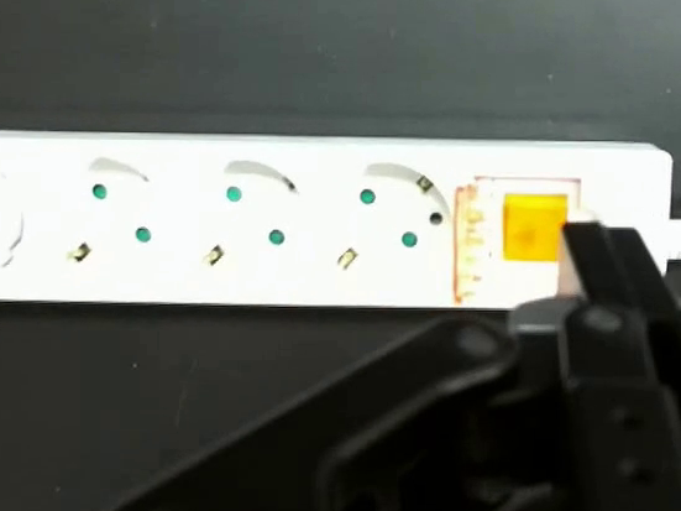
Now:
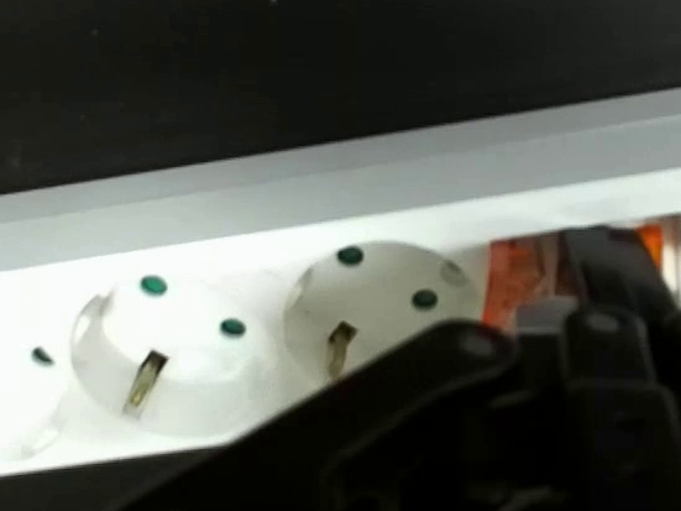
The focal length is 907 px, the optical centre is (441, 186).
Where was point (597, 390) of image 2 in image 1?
on the gripper
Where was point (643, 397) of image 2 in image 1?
on the gripper
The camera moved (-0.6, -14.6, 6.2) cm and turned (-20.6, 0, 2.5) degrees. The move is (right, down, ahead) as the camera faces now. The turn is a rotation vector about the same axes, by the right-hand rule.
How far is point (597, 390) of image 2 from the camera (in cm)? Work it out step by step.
In image 1: it moves with the camera, so can't triangulate
Depth ≈ 10.4 cm
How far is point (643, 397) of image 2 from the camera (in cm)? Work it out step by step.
In image 1: it moves with the camera, so can't triangulate
Depth ≈ 10.2 cm
